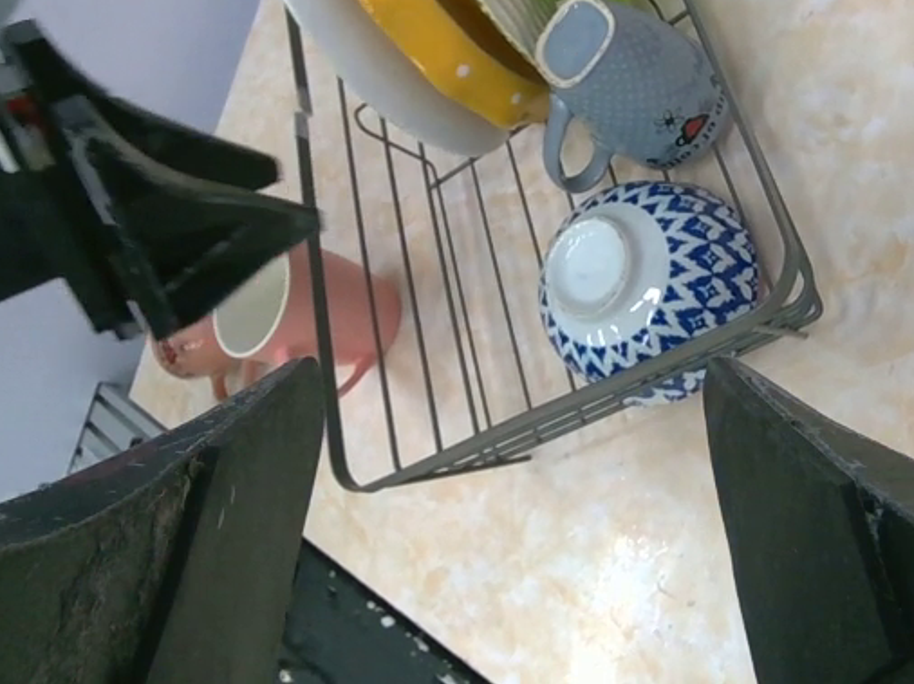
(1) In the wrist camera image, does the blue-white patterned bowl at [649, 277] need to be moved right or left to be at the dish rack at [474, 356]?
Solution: Left.
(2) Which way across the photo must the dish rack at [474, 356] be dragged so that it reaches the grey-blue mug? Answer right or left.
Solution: Right.
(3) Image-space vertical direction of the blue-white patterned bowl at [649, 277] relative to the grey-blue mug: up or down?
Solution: Down.
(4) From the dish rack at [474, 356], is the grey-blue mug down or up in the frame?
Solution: Up.
